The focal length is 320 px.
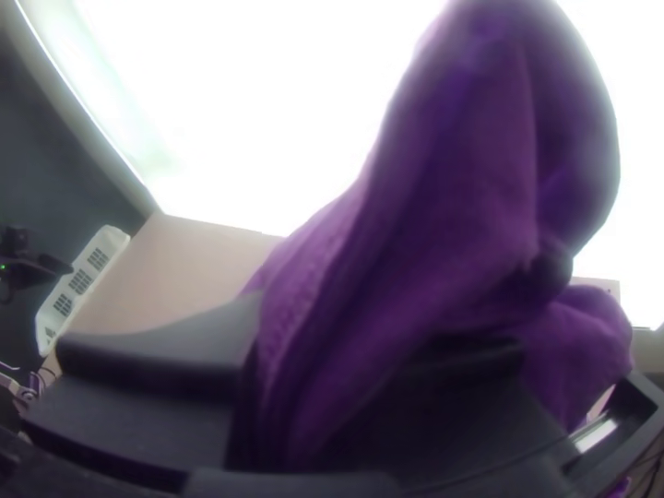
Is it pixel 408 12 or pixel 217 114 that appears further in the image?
pixel 217 114

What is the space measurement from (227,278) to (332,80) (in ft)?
1.38

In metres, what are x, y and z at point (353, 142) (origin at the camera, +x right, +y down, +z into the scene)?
(0.040, -0.180, 0.520)

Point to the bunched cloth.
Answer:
[439, 213]

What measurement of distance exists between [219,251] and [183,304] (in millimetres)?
147

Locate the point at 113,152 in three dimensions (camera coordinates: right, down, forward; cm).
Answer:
(-114.9, -48.9, 133.1)

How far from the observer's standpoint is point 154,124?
74.5 centimetres

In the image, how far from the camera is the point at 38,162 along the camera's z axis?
1.10m

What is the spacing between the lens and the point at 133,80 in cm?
62.5

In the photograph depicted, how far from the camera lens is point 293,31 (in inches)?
15.15

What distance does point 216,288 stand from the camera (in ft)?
1.98

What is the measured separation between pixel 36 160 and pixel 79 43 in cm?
97.7

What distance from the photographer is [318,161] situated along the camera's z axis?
23.48 inches

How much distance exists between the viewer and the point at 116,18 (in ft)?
1.51

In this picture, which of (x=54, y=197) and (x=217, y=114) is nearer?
(x=217, y=114)

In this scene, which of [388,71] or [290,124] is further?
[290,124]

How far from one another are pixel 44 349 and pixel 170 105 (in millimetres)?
908

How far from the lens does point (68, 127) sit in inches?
48.04
